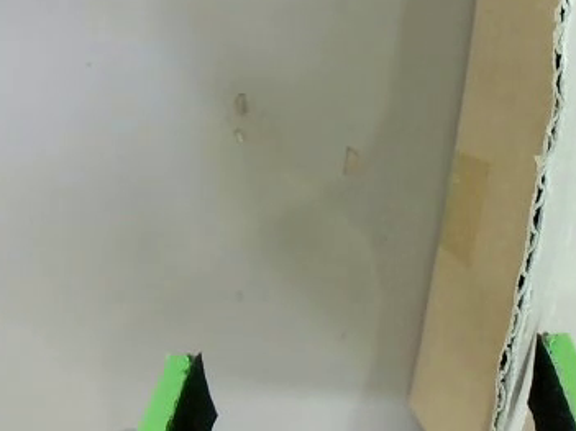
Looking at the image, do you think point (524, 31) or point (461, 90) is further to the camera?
point (461, 90)

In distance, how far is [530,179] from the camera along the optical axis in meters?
0.20

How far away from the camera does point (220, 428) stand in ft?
0.99

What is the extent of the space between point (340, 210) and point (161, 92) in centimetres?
10.0

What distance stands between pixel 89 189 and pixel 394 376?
18.2cm

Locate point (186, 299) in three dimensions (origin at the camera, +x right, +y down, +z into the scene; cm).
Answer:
(-4.9, 4.1, 28.4)

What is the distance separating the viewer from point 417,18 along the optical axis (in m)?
0.27

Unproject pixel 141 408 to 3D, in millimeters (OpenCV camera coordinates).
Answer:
(-76, 101, 294)

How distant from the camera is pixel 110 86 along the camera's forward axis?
25.8cm

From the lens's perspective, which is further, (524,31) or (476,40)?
(476,40)

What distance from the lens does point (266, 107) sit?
26.9cm

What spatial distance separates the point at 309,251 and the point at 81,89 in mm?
132

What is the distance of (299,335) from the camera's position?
0.29m

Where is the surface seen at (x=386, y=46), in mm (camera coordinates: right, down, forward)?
(46, -79, 269)

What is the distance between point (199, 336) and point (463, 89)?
0.18 metres

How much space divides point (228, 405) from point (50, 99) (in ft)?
0.58

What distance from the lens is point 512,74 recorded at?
0.23 meters

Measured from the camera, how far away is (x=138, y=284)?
0.28 metres

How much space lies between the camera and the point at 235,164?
0.894ft
